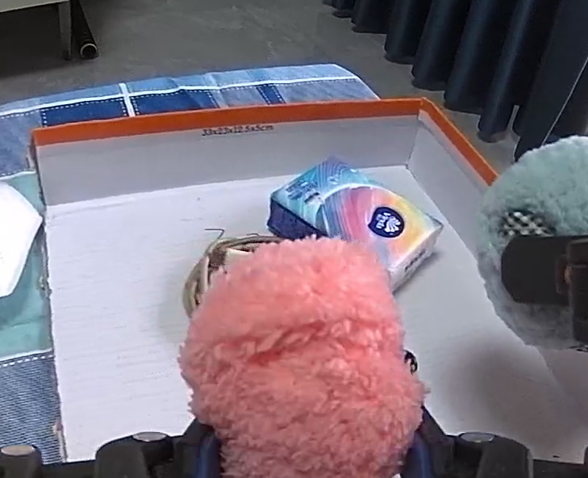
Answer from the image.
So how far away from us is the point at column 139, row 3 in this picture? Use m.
1.480

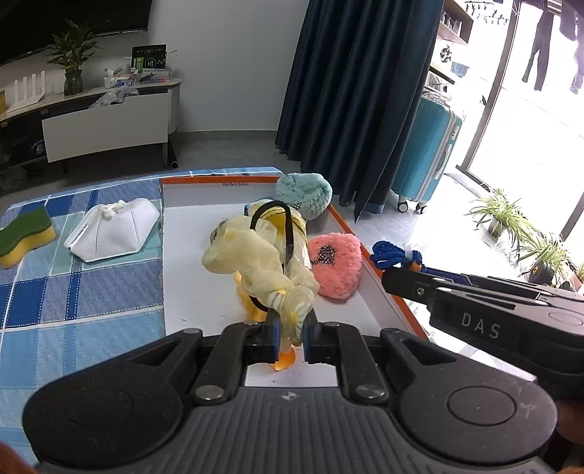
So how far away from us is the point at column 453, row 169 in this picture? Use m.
2.261

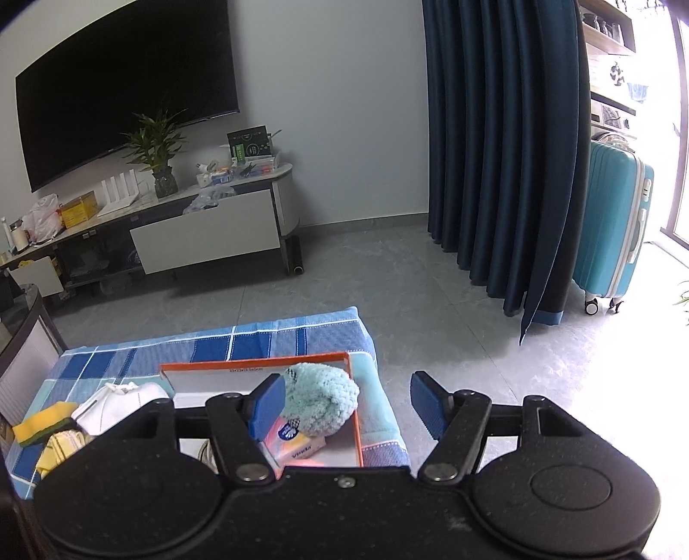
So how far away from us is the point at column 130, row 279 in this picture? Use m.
1.416

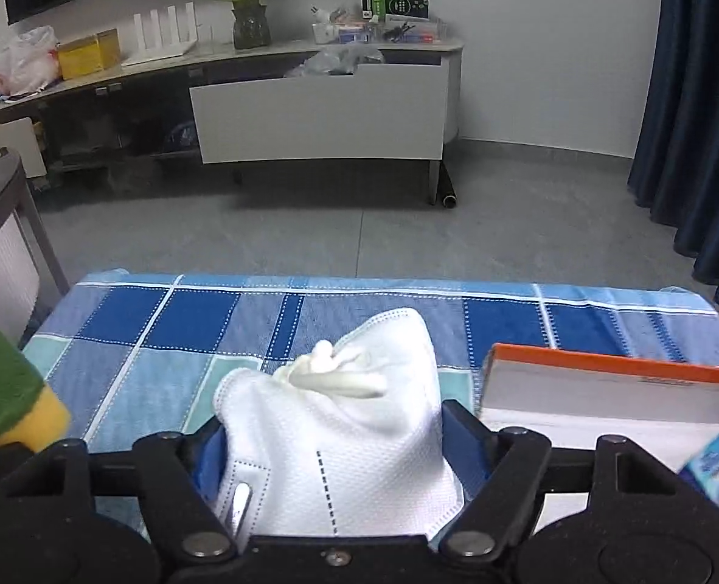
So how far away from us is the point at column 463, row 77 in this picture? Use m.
1.332

